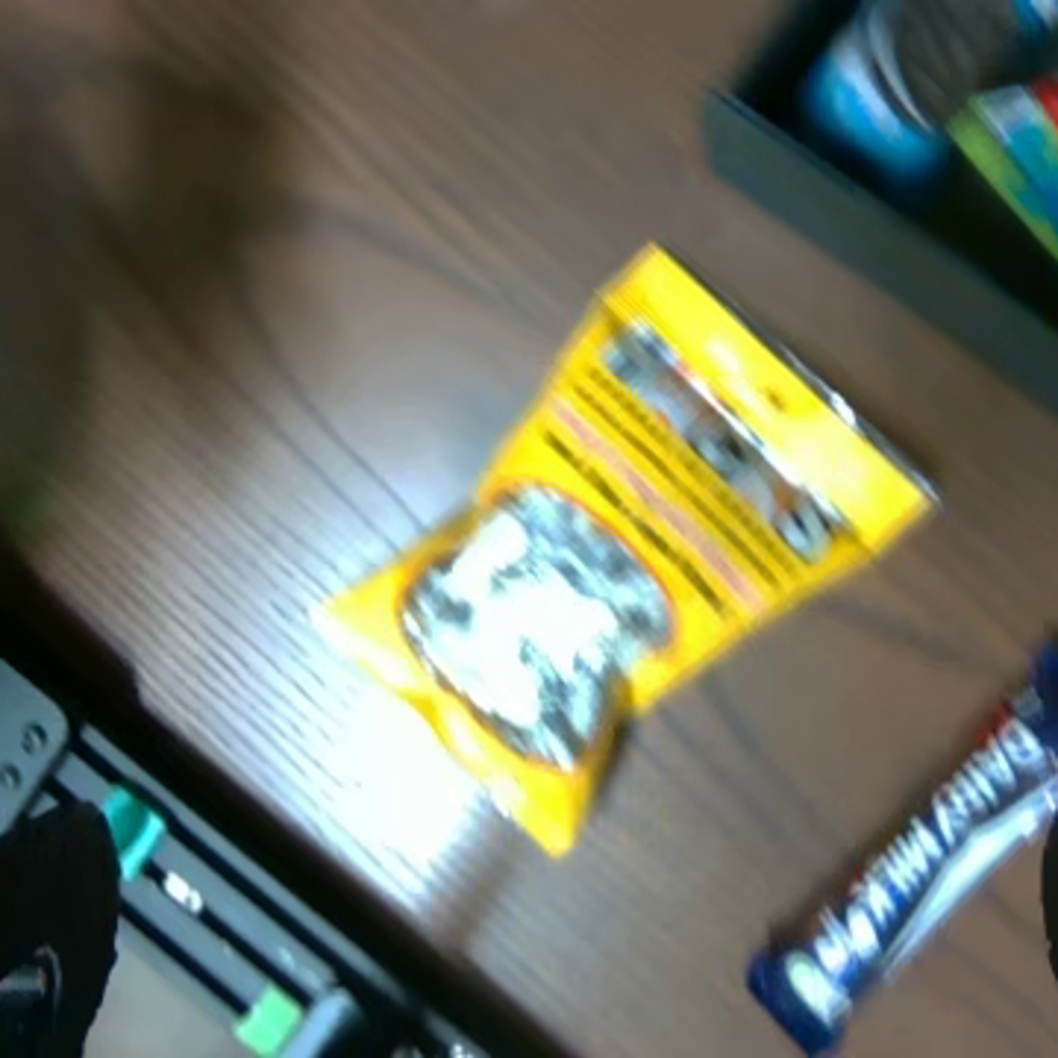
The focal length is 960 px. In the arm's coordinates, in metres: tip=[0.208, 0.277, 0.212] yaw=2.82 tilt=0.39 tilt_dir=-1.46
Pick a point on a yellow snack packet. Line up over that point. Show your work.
Yellow snack packet: at (618, 545)
Going straight down, the gripper lands at: (677, 597)
Gap right in the image ≈ -0.018 m
Gap up in the image ≈ 0.015 m
Image right, in the arm's axes = (cos(yaw), sin(yaw)) = (cos(2.82), sin(2.82)) = (-0.949, 0.316)
Image up, in the arm's axes = (-sin(yaw), cos(yaw)) = (-0.316, -0.949)
Move = gap right · image right + gap up · image up = -0.018 · (-0.949, 0.316) + 0.015 · (-0.316, -0.949) = (0.012, -0.020) m
Target = tip + move = (0.208, 0.277) + (0.012, -0.020) = (0.220, 0.257) m
Distance to move = √(0.012² + (-0.020)²) = 0.023 m
Lined up before moving (within 0.02 m)? 0.023 ≥ 0.02, so no
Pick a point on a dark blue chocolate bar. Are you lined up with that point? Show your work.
Dark blue chocolate bar: at (944, 847)
Going straight down, the gripper lands at: (677, 597)
Gap right in the image ≈ 0.080 m
Gap up in the image ≈ -0.076 m
Image right, in the arm's axes = (cos(yaw), sin(yaw)) = (cos(2.82), sin(2.82)) = (-0.949, 0.316)
Image up, in the arm's axes = (-sin(yaw), cos(yaw)) = (-0.316, -0.949)
Move = gap right · image right + gap up · image up = 0.080 · (-0.949, 0.316) + (-0.076) · (-0.316, -0.949) = (-0.052, 0.097) m
Target = tip + move = (0.208, 0.277) + (-0.052, 0.097) = (0.156, 0.374) m
Distance to move = √((-0.052)² + 0.097²) = 0.110 m
Lined up (within 0.02 m)? 0.110 ≥ 0.02, so no
